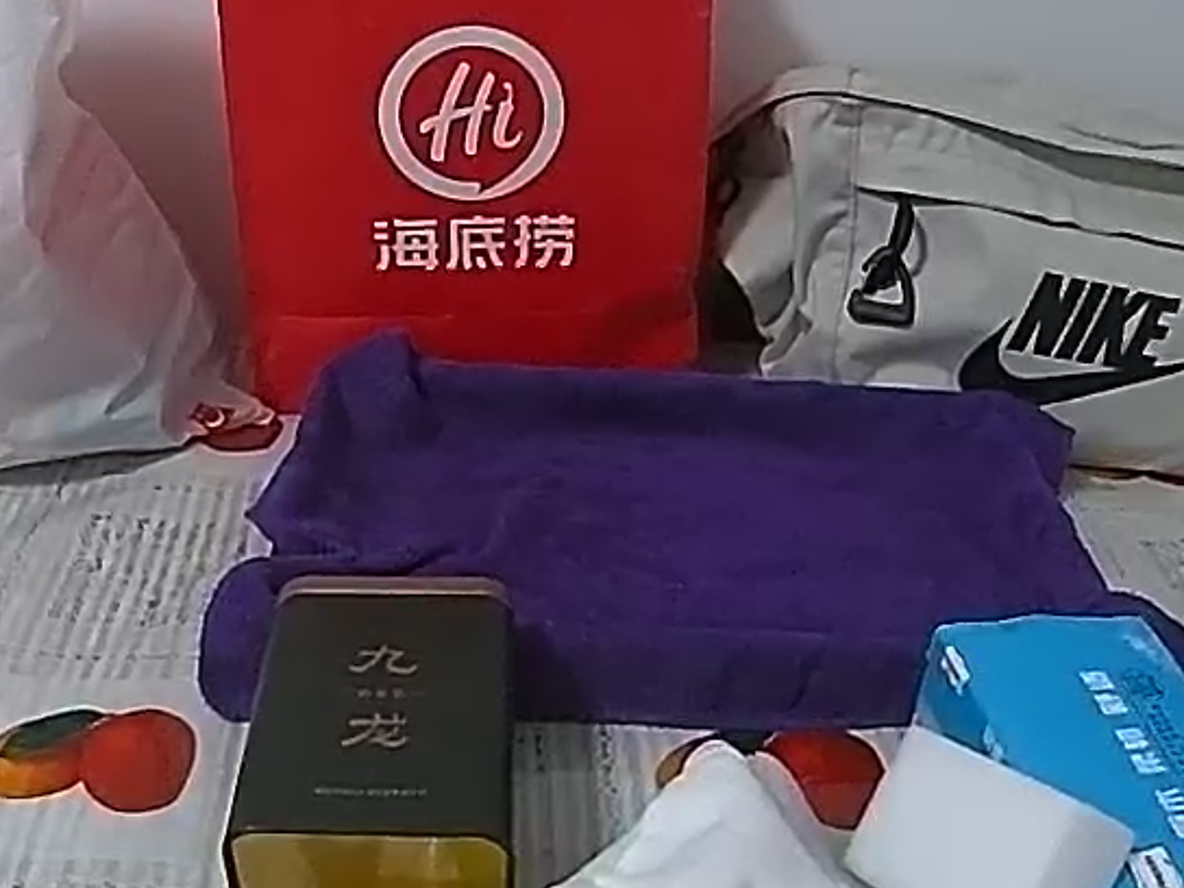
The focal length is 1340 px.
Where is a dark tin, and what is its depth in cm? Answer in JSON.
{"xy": [375, 799], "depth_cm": 36.4}
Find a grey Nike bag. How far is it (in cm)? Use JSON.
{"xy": [1058, 275], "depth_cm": 59.6}
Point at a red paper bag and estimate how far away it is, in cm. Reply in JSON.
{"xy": [464, 127], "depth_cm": 59.1}
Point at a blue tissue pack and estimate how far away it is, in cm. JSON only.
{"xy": [1137, 786], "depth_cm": 36.9}
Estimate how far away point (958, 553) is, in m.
0.570
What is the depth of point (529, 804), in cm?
45.0
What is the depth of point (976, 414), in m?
0.613
